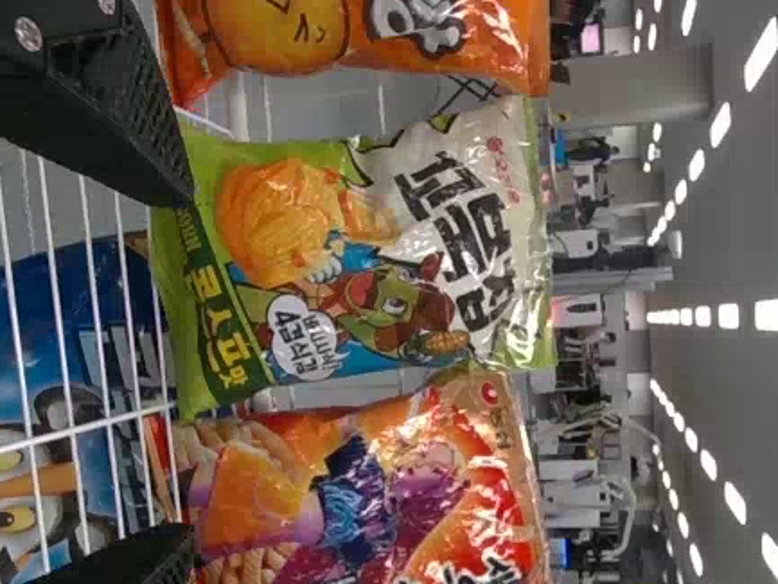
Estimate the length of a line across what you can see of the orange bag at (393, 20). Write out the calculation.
Physical size ~ 21.7 cm
Edges: (160, 20), (547, 20)
Size in the image = 547 - 160 = 387 px
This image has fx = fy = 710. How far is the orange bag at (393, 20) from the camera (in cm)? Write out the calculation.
Depth = focal length * physical size / size in the image = 710 * 21.7 / 387 = 39.8 cm
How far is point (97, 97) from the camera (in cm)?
12.5
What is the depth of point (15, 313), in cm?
39.4
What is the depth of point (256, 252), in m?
0.353
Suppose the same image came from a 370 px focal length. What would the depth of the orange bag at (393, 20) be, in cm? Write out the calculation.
Depth = focal length * physical size / size in the image = 370 * 21.7 / 387 = 20.7 cm
